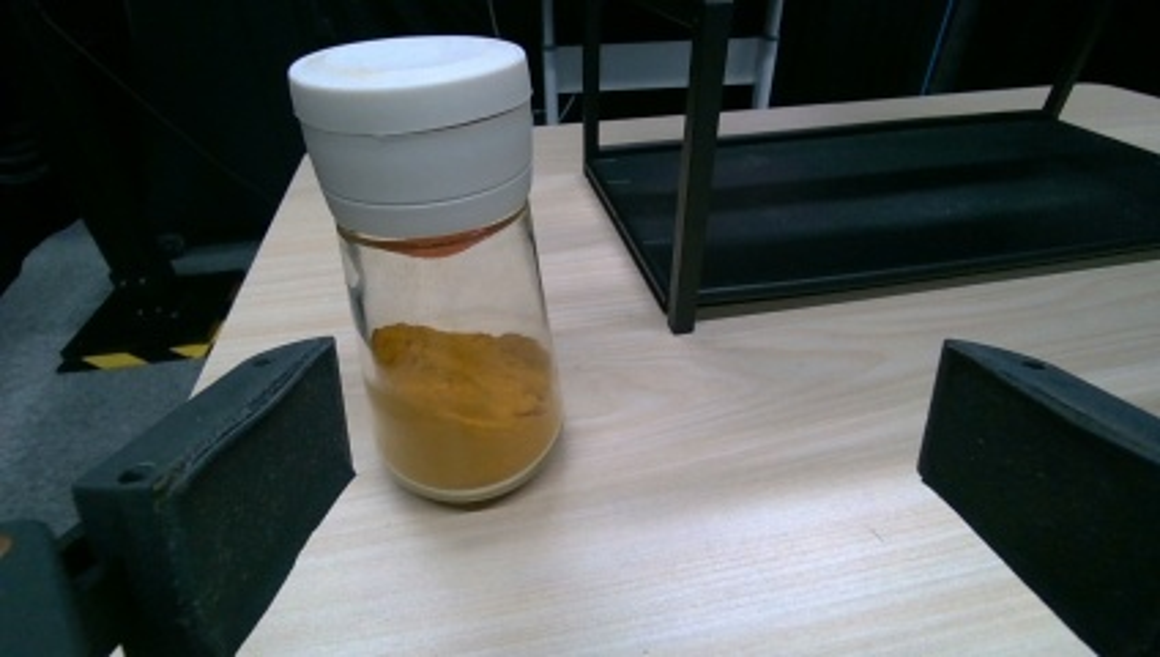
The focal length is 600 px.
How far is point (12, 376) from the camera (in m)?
1.204
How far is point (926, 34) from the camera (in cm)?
207.8
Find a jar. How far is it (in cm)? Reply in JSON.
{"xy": [411, 102], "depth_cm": 13.4}
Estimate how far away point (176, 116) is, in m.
1.329
